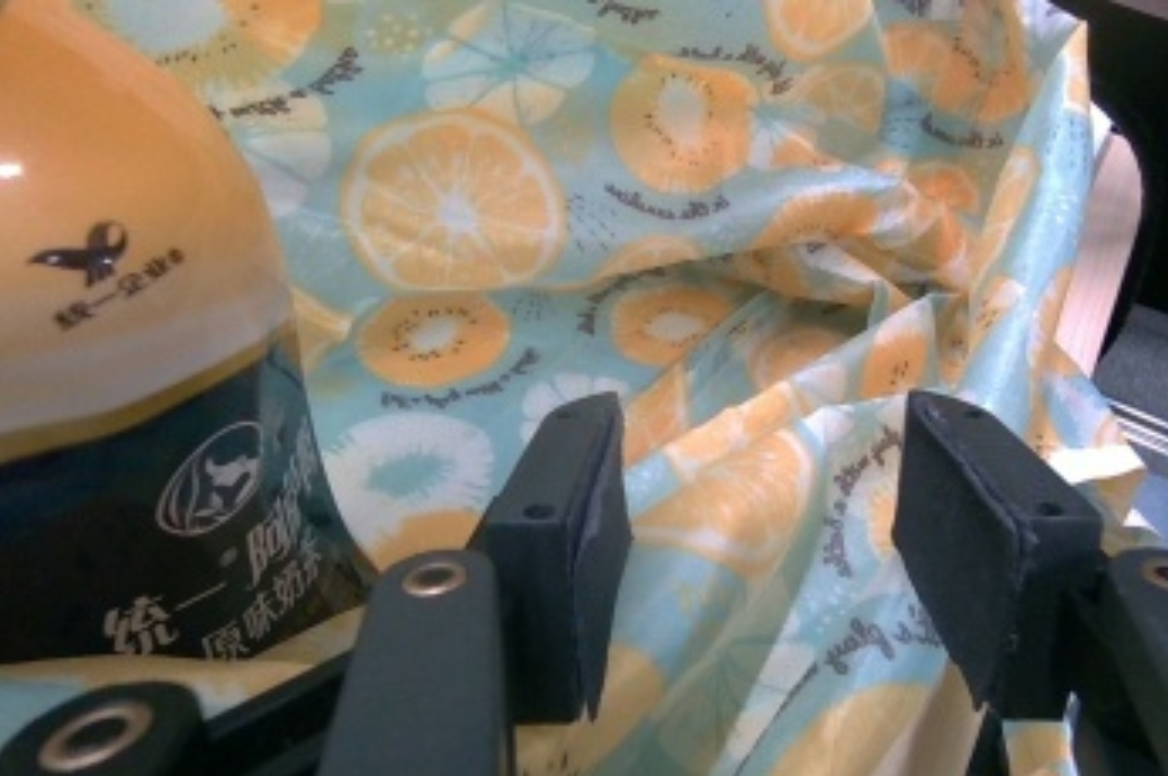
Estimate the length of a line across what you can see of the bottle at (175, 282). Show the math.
Physical span ≈ 5.3 cm
Edges: (175, 82), (175, 652)
Apparent span = 652 - 82 = 570 px
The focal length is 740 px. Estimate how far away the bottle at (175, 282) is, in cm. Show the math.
Depth = focal length * physical span / apparent span = 740 * 5.3 / 570 = 6.9 cm
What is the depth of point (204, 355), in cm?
6.9
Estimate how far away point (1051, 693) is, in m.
0.077
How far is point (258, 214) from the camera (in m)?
0.066
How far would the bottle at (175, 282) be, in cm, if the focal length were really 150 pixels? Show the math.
Depth = focal length * physical span / apparent span = 150 * 5.3 / 570 = 1.4 cm
